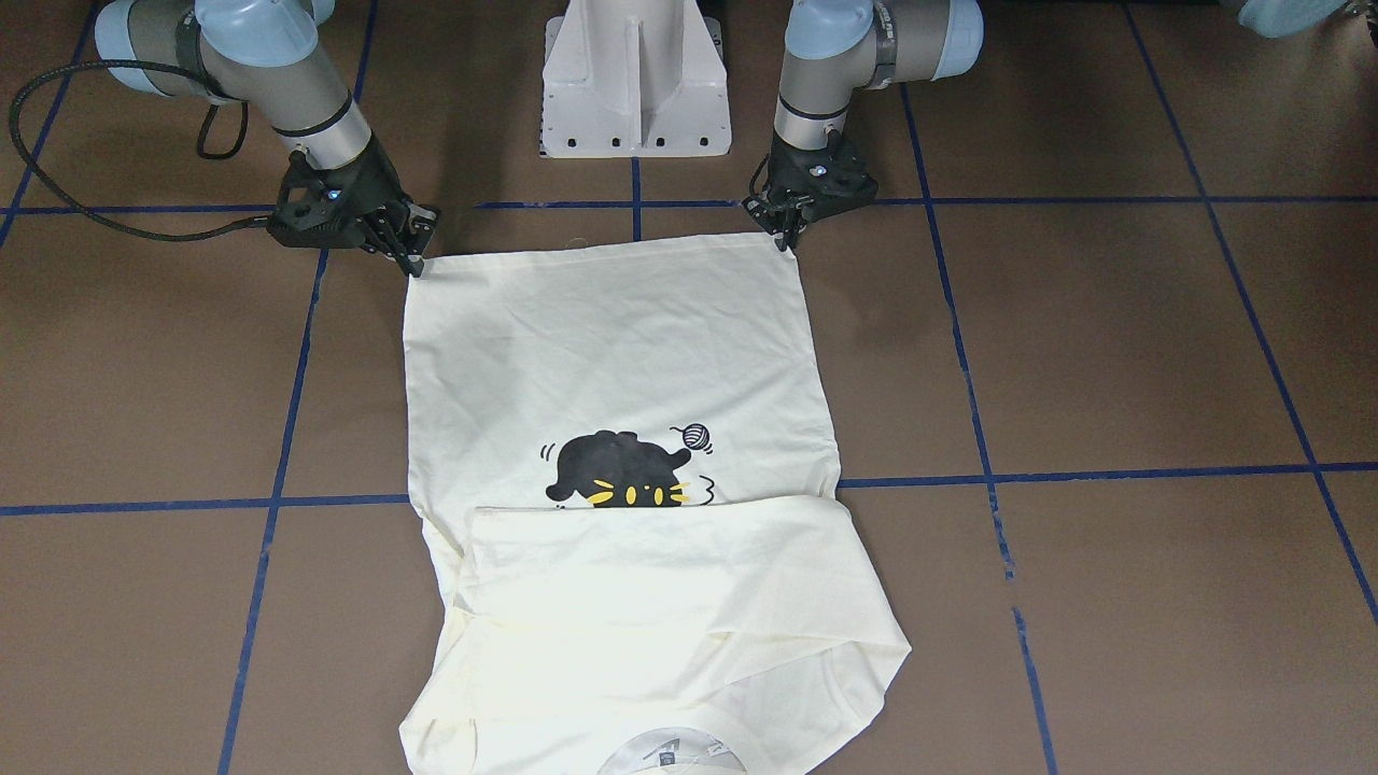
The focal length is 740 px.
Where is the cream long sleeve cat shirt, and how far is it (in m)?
(648, 557), 0.798 m
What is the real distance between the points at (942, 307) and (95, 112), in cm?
117.5
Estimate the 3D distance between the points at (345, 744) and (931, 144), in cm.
103.6
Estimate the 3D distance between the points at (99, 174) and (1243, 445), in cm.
148.0
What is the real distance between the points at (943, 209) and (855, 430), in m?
0.36
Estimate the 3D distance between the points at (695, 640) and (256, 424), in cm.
55.2
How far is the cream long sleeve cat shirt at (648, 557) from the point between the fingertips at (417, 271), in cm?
42.3
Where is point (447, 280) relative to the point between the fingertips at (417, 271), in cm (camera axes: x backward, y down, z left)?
-3.2, 0.5, -2.4
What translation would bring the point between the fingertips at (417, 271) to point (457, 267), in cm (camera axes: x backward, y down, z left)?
-4.5, -1.3, -3.2
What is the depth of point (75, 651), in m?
0.74
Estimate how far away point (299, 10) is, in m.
0.60
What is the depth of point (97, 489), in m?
0.81
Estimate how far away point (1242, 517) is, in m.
0.85
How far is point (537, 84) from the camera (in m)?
1.08
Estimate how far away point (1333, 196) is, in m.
1.07
